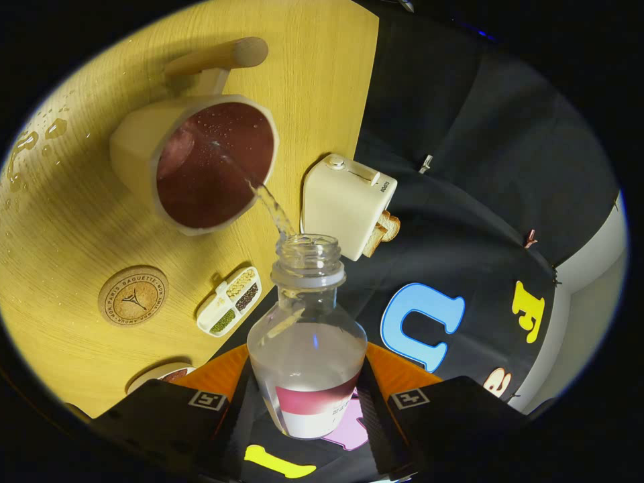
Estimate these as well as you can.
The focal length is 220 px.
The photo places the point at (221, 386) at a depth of 0.07 m.
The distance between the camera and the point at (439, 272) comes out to 0.72 m.
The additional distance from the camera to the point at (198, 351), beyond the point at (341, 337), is 0.24 m.
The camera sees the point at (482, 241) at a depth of 0.82 m.
